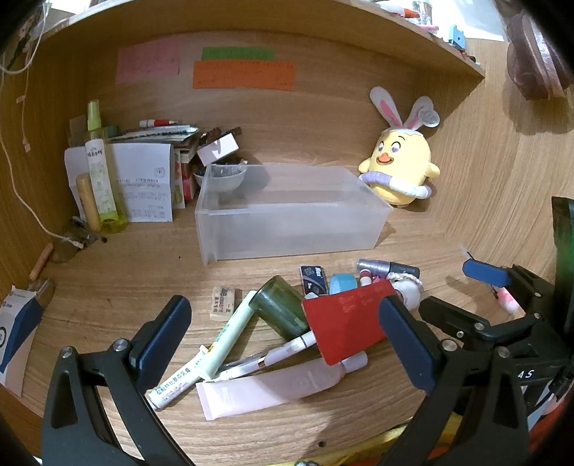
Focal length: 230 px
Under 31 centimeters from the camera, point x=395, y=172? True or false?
false

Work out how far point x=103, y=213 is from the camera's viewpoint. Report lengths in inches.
10.8 inches

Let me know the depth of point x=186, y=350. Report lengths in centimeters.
17.5 centimeters

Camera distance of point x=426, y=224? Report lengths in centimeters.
42.7 centimeters

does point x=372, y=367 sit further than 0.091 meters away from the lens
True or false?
true

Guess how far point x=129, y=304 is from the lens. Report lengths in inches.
7.9 inches

